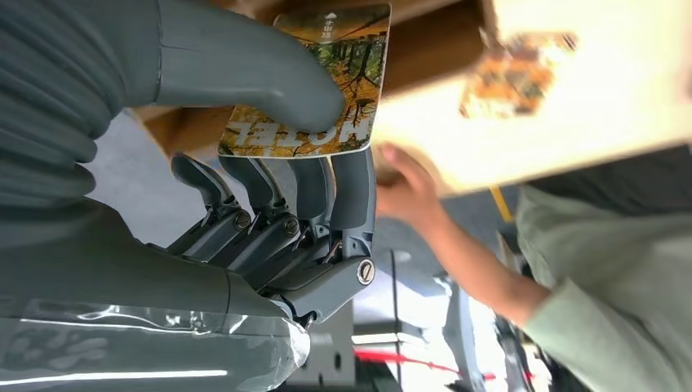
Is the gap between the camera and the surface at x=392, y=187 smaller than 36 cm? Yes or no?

no

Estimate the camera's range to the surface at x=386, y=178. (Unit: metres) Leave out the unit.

0.474

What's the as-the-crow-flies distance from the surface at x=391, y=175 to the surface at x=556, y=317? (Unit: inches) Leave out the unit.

11.5

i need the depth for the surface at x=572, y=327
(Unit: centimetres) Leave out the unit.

46.1

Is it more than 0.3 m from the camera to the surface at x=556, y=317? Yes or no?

yes

